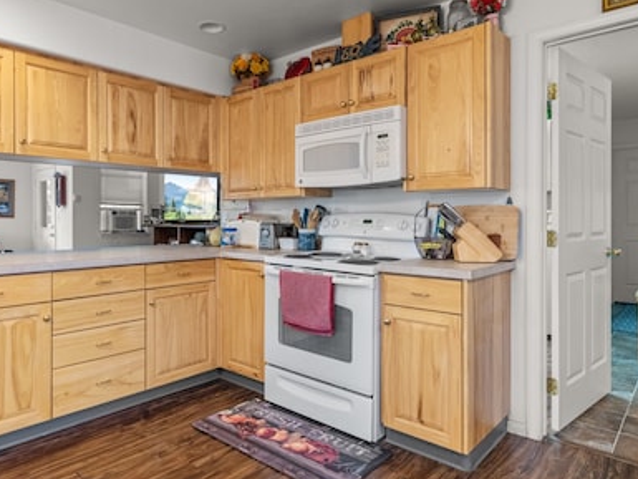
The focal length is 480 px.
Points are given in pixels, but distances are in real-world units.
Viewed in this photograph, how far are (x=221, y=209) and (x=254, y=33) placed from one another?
1457 millimetres

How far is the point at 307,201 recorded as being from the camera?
3.54 meters

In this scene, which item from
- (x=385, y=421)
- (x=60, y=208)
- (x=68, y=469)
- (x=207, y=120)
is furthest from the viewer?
(x=60, y=208)

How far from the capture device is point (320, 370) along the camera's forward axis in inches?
102

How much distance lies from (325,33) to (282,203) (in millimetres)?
1266

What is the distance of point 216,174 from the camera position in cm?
376

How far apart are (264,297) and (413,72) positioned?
5.19 ft

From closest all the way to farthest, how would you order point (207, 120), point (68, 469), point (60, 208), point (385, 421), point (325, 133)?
point (68, 469) < point (385, 421) < point (325, 133) < point (207, 120) < point (60, 208)

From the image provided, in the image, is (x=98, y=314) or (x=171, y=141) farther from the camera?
(x=171, y=141)

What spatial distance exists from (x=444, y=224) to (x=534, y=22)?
114cm

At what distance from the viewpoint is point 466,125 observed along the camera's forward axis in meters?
2.49

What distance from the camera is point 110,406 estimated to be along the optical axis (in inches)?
105

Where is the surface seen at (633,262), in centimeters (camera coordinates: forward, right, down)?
(649, 392, 27)

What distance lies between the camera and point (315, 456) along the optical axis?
2289 millimetres

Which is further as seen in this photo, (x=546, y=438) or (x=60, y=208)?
(x=60, y=208)

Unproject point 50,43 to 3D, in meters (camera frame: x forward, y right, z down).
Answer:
(2.61, -1.59, -1.16)

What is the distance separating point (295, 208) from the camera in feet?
11.8

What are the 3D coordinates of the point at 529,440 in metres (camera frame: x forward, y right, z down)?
(2.62, 1.05, 1.01)

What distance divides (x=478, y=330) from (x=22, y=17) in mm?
2932

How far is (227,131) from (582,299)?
261 cm

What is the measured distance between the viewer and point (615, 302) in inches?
264

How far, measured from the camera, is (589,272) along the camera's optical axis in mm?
2982
